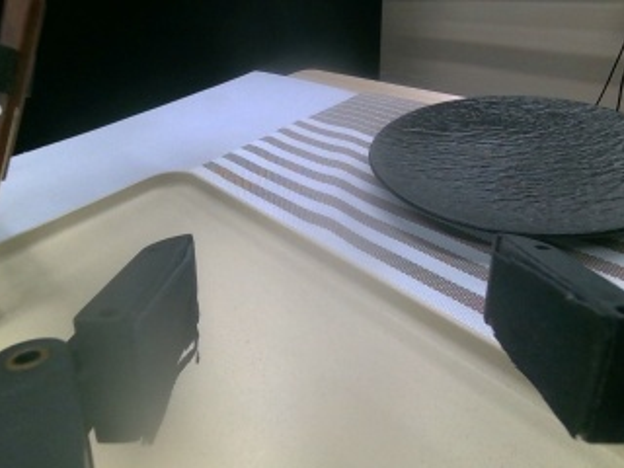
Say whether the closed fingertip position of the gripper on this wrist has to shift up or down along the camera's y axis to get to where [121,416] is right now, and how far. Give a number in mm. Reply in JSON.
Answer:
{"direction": "down", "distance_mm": 24}

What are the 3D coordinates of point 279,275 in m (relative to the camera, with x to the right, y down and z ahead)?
(-0.019, 0.025, 0.253)

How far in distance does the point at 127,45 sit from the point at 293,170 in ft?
1.737

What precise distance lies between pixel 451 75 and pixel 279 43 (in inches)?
28.85

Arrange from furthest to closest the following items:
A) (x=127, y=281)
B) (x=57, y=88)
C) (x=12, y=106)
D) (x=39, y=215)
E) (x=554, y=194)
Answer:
1. (x=57, y=88)
2. (x=39, y=215)
3. (x=554, y=194)
4. (x=12, y=106)
5. (x=127, y=281)

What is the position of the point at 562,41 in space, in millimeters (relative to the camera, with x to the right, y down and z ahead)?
(722, -554, 1227)

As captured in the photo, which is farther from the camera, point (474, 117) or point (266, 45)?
point (266, 45)

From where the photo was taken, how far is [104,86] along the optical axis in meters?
0.703

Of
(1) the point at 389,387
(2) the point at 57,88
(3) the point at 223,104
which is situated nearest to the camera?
(1) the point at 389,387

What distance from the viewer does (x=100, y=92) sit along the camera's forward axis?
2.296 feet

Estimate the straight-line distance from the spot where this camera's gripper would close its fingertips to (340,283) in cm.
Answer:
13.1

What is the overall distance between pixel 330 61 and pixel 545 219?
1051 mm

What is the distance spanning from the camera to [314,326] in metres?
0.219

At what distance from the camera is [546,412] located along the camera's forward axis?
0.555ft

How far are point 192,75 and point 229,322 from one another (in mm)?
730

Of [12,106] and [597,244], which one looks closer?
[12,106]

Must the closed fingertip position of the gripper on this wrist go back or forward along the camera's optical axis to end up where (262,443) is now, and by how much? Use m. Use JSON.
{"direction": "forward", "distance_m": 0.059}

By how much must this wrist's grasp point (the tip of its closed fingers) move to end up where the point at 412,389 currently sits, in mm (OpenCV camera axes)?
(37, 61, 72)

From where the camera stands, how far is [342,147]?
391 mm

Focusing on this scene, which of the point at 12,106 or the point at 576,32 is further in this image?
the point at 576,32

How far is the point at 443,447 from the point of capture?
0.534 feet

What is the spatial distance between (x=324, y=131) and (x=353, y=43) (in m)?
0.952

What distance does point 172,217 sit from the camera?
0.320 meters

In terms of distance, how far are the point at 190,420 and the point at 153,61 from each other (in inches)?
29.01

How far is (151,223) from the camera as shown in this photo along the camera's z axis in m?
0.317

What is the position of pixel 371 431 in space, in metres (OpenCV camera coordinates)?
(0.024, 0.080, 0.171)

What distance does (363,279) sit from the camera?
0.236 metres
